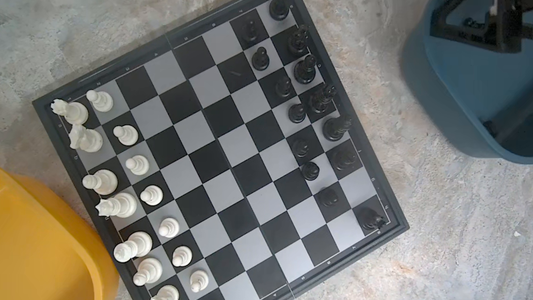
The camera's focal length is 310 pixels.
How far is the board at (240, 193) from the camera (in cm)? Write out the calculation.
Actual size ~ 24.8 cm
Edge pixels: (160, 36), (293, 298)
Size in pixels = sqrt((293 - 160)**2 + (298 - 36)**2) = 294 px
Distance from the camera = focal length * actual size / size in pixels = 310 * 24.8 / 294 = 26.1 cm
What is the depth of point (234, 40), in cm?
28.3
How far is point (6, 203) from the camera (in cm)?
28.1
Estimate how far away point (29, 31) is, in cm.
28.7
